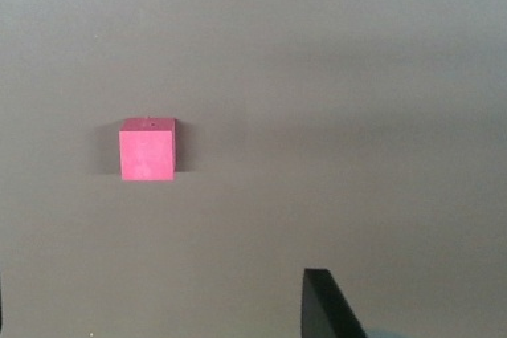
width of the red-pink block in scene - 0.06 m
